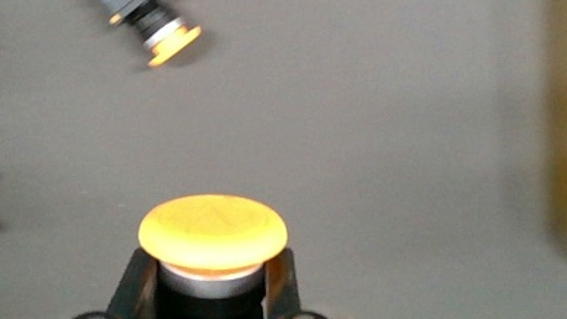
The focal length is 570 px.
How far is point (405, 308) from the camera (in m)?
0.447
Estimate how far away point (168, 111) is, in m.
0.402
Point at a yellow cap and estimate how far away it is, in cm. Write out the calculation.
Pixel: (212, 230)
Edges: (138, 236), (287, 236)
Size in pixels = 287 - 138 = 149 px
True size: about 3.9 cm
Depth = focal length * true size / size in pixels = 570 * 3.9 / 149 = 14.9 cm
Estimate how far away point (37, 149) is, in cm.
39.9
